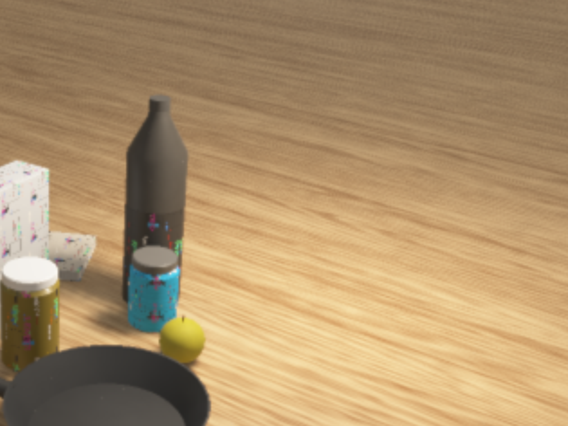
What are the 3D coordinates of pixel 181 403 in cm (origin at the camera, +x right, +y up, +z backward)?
(-12.6, -23.2, -110.9)

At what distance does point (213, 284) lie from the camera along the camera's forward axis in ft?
4.688

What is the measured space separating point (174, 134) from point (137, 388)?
35.3 centimetres

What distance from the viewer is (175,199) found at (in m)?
1.280

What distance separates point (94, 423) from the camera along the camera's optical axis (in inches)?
41.97

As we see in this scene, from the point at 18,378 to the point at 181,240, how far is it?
1.133 ft

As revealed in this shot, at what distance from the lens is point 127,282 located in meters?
1.331

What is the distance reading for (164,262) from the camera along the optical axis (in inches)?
48.88

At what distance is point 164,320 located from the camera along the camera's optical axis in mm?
1266

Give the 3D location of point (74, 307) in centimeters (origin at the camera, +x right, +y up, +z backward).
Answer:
(-30.7, -13.9, -131.4)

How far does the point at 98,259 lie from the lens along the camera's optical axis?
1.466m

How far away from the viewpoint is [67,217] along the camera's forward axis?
5.258 ft
